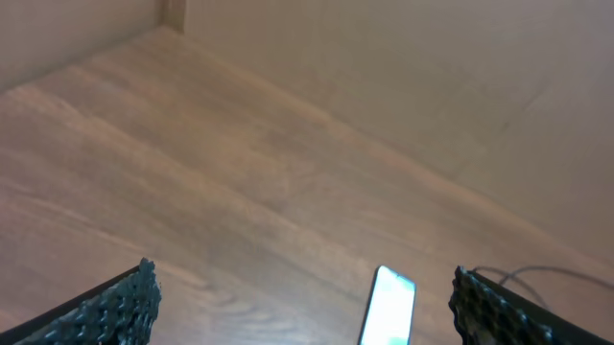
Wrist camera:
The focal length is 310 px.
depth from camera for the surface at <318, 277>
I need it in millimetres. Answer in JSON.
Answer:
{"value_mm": 504}
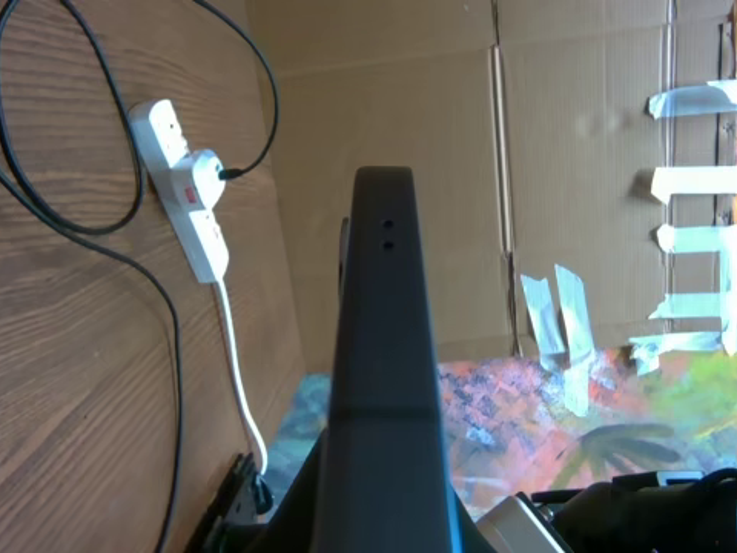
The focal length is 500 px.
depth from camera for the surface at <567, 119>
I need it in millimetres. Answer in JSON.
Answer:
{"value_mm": 912}
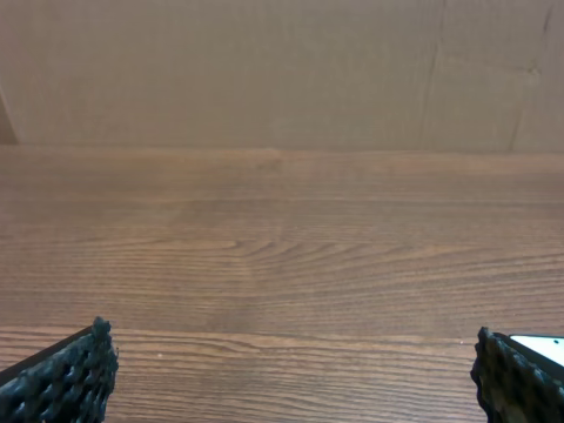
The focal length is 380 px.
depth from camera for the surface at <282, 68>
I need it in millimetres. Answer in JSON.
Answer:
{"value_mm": 562}
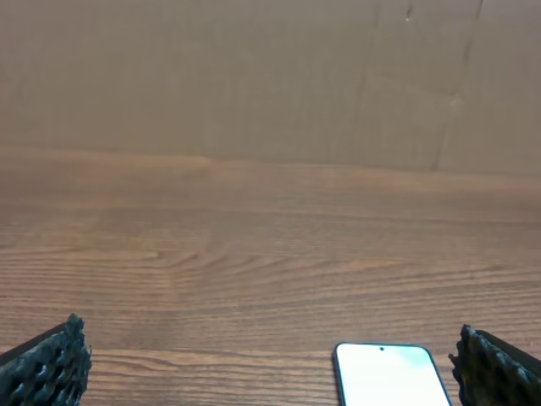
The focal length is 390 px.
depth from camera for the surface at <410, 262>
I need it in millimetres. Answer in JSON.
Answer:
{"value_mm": 417}
